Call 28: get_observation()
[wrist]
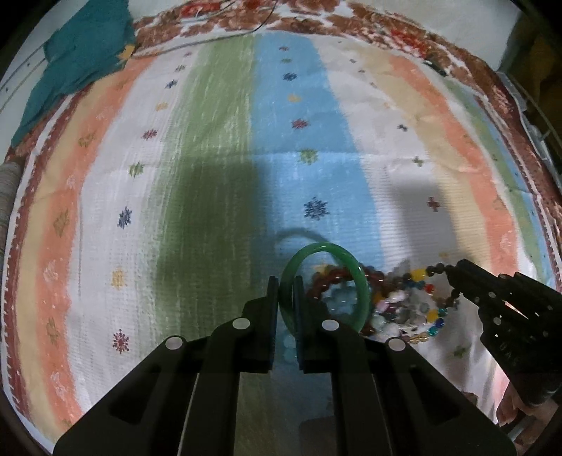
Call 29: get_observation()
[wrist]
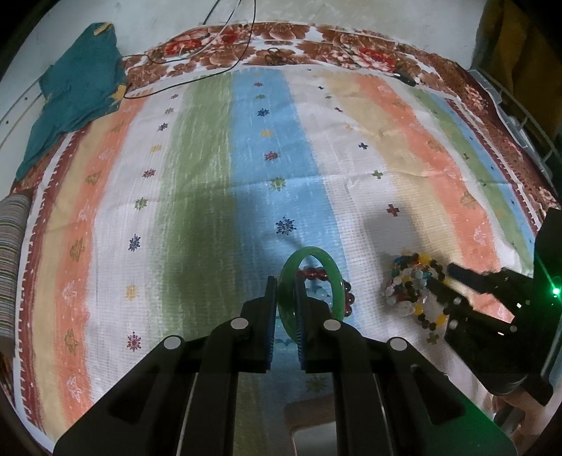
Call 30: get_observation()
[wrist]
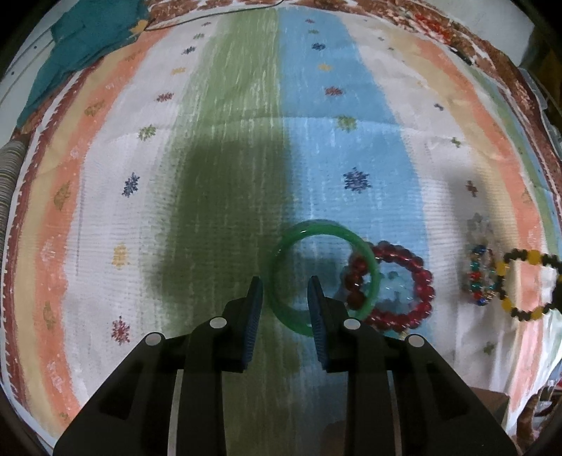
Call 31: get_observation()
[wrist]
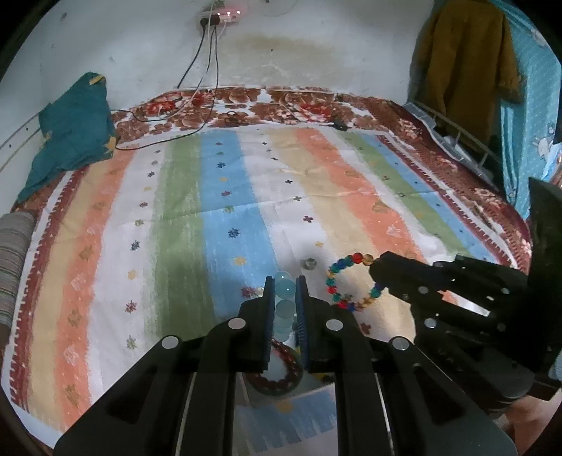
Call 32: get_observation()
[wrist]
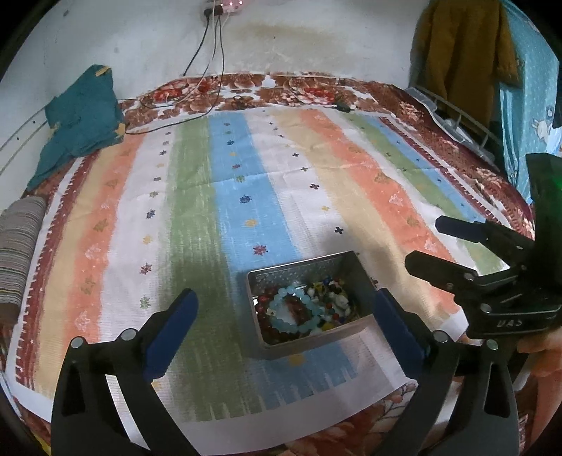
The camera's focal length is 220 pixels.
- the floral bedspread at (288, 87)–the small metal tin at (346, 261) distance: 88.2 centimetres
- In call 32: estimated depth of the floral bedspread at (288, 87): 82.2 centimetres
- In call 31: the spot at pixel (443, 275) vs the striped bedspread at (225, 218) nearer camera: The spot at pixel (443, 275)
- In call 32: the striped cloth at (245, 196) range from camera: 41.1 centimetres
